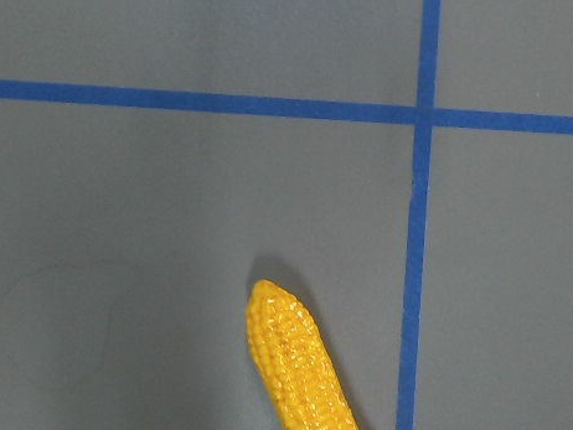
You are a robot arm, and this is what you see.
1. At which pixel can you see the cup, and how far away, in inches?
No cup visible
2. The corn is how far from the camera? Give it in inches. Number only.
11.4
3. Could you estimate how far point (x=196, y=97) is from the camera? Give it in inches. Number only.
12.3
